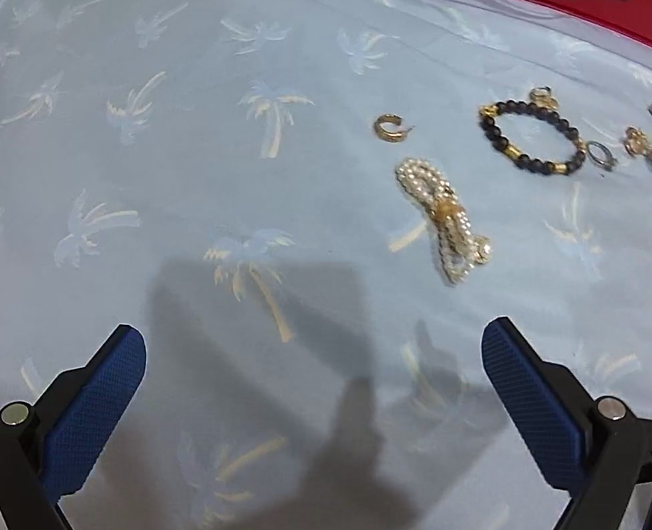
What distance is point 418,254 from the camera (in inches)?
7.35

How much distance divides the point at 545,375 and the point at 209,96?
0.726ft

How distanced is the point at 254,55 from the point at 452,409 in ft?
0.758

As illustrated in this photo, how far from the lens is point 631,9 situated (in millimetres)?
256

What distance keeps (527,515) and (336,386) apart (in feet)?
0.351

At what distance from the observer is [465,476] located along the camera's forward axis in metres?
0.149

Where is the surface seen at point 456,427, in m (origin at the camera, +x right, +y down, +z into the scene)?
(0.054, 0.069, 0.157)

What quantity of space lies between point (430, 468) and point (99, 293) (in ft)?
0.540

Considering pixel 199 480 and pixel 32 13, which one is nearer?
pixel 199 480

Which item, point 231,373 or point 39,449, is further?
point 231,373

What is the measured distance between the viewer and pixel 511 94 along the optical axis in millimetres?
232

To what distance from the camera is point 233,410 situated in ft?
0.519

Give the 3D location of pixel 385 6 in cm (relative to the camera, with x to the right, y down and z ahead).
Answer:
(4.7, -19.1, 26.3)

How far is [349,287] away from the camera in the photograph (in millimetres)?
180

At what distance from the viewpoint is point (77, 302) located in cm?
17.0

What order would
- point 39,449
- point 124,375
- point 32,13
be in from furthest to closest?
point 32,13 → point 124,375 → point 39,449

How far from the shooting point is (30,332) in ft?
0.532

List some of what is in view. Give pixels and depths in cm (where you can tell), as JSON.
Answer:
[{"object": "light blue palm-print sheet", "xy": [177, 70], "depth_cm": 23.1}, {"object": "pearl strand", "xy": [444, 221]}, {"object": "small gold hoop", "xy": [389, 127]}, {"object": "silver ring", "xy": [598, 155]}, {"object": "black bead bracelet", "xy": [531, 137]}]
